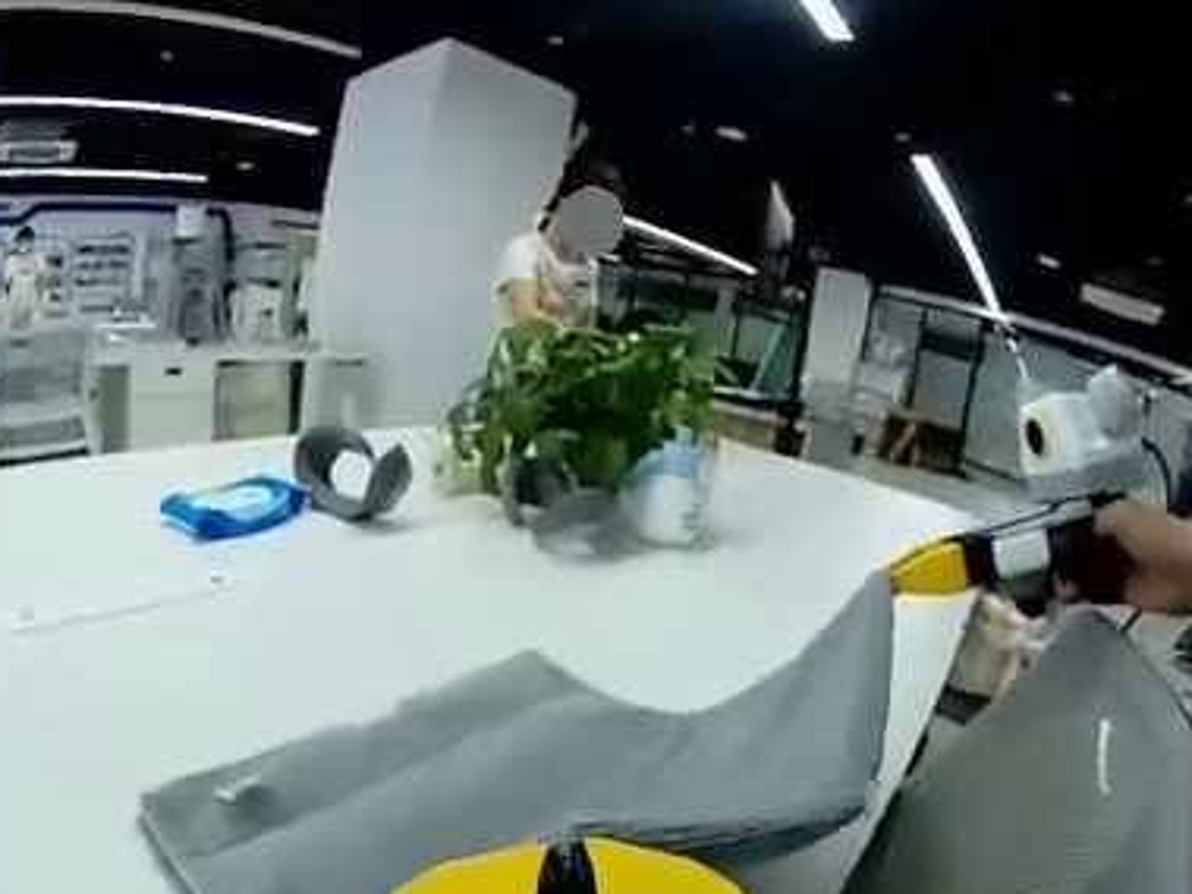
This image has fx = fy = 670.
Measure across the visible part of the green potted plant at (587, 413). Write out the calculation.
Real size ≈ 36.2 cm
Opposite edges: (454, 410), (702, 416)
Apparent size = √((702 - 454)² + (416 - 410)²) = 248 px
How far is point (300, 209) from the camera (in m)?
5.26
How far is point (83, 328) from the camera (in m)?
2.05
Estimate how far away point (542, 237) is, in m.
1.81
